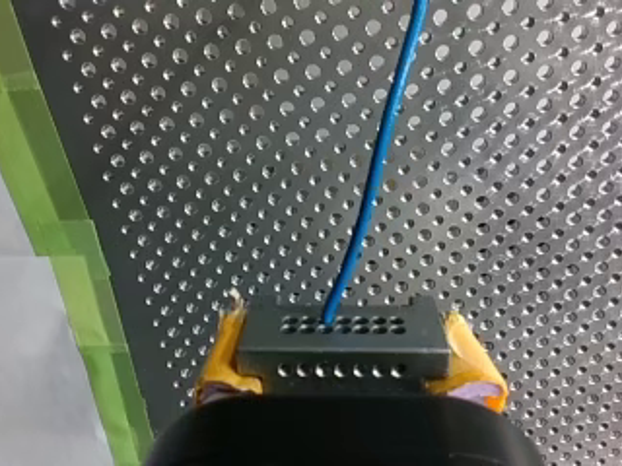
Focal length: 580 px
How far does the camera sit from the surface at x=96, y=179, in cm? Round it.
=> 41 centimeters
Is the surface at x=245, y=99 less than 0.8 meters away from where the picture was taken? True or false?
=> true
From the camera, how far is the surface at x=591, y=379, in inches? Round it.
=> 18 inches
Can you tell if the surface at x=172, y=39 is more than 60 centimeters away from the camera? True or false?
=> false
